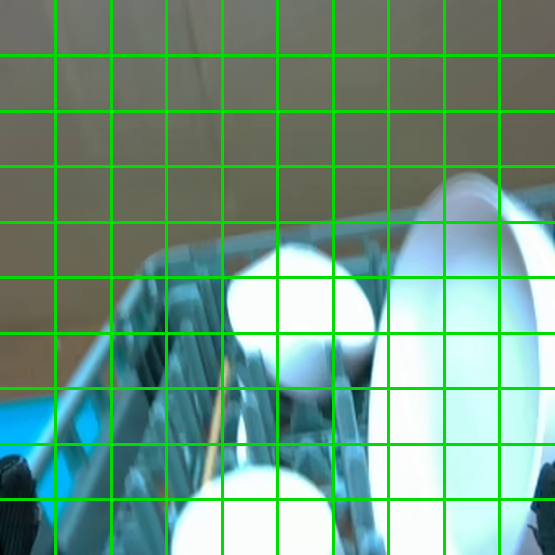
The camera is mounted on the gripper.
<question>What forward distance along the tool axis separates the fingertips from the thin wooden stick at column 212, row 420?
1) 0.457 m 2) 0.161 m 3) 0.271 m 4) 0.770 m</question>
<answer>3) 0.271 m</answer>
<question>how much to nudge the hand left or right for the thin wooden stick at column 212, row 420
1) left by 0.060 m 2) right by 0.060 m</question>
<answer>1) left by 0.060 m</answer>
